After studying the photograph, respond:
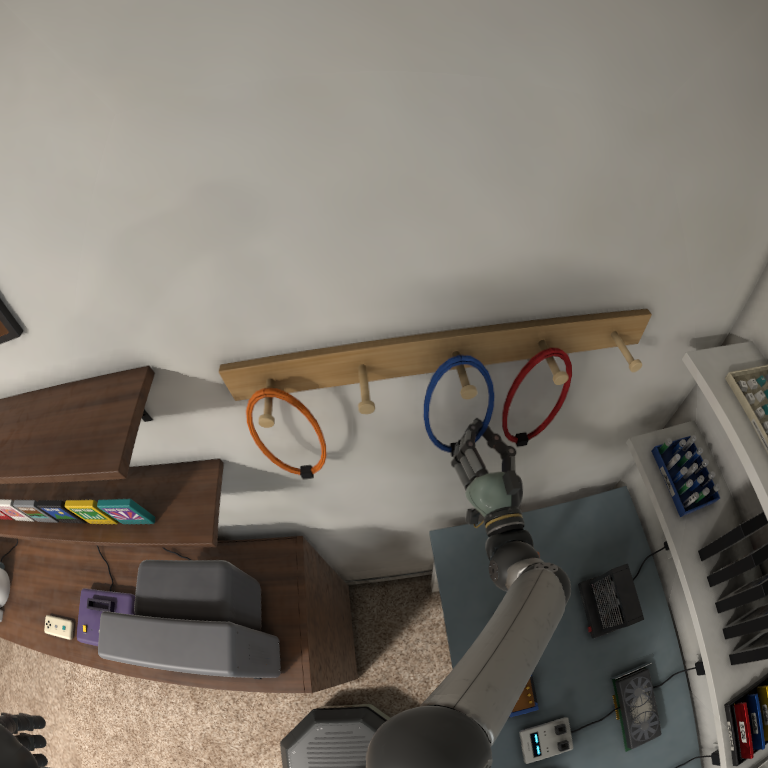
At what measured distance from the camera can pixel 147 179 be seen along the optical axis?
323 mm

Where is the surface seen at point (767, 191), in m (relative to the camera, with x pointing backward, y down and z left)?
(-0.365, -0.305, -0.607)

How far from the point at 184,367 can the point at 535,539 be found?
1002 millimetres

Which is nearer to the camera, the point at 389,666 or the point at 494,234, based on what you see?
the point at 494,234

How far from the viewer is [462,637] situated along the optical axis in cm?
88.3

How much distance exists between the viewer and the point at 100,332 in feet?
1.51

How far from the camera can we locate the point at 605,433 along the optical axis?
34.06 inches

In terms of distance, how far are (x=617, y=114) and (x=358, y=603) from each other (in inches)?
75.65

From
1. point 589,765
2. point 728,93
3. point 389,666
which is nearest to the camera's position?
point 728,93

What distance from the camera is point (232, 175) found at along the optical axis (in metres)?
0.34

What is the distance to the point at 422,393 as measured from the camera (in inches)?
25.66

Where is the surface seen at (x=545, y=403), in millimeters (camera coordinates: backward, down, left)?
(-723, 38, -311)

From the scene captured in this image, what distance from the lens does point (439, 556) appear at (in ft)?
3.40

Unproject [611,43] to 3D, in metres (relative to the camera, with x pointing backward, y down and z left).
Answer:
(-0.249, -0.344, -0.230)

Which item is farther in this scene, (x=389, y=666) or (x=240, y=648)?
(x=389, y=666)

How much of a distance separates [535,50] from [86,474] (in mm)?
703

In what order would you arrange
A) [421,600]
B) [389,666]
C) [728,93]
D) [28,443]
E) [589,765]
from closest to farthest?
[728,93]
[28,443]
[589,765]
[389,666]
[421,600]

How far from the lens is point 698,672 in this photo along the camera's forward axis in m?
0.61

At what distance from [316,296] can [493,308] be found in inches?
9.35

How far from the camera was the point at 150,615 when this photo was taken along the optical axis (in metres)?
0.72

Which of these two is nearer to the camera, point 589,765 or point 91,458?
point 91,458

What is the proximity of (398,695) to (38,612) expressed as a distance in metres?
1.50

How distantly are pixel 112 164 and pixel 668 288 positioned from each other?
30.54 inches
